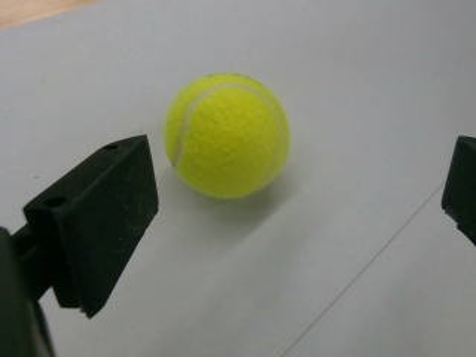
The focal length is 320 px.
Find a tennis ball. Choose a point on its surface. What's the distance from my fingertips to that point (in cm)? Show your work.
Where the fingertips would meet: at (293, 164), depth ≈ 10.8 cm
Tennis ball: at (225, 125), depth ≈ 14.3 cm
Forward = object depth - fingertip depth = 14.3 - 10.8 = 3.5 cm
Right of the fingertips ≈ -2.9 cm
Down from the fingertips ≈ -1.9 cm
Straight-line distance = sqrt(forward^2 + right^2 + down^2) = sqrt(3.5^2 + (-2.9)^2 + (-1.9)^2) = 4.9 cm
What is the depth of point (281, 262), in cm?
17.6
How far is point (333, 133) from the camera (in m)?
0.231
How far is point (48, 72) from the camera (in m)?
0.221
